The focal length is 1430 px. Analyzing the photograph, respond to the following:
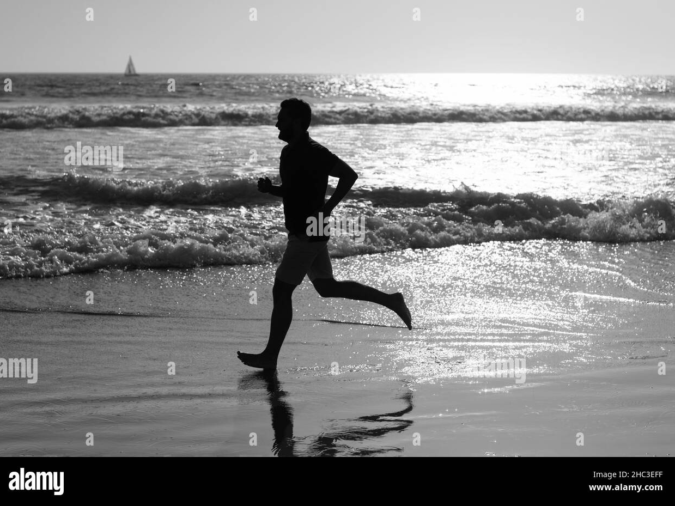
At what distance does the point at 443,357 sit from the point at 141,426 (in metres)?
3.25

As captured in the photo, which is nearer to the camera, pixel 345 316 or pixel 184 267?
pixel 345 316

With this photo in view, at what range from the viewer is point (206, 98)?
7330 cm

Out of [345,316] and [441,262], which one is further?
[441,262]

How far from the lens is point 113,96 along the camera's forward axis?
7280 centimetres

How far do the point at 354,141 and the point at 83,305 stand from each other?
89.8 feet

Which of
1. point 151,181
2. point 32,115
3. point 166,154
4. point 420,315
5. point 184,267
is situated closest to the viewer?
point 420,315

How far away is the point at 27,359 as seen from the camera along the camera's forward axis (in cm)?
1036

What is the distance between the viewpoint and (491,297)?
46.5ft

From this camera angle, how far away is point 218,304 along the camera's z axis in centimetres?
1380

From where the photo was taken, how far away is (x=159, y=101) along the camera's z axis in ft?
224

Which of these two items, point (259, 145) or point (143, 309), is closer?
point (143, 309)

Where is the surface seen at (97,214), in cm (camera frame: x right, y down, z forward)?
(-347, -56, 2064)

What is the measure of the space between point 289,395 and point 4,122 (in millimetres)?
35483

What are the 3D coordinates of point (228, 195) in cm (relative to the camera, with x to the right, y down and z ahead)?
(-179, -95, 2356)

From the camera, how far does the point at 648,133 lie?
50421mm

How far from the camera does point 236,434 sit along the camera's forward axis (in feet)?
25.2

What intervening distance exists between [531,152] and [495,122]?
21.6 metres

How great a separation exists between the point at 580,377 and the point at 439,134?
3776cm

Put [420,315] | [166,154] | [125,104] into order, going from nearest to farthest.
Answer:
1. [420,315]
2. [166,154]
3. [125,104]

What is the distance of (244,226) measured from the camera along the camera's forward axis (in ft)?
64.4

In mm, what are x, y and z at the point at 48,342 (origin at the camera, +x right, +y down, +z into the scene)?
(-2273, 706, 11239)

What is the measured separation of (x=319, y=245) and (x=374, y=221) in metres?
10.6
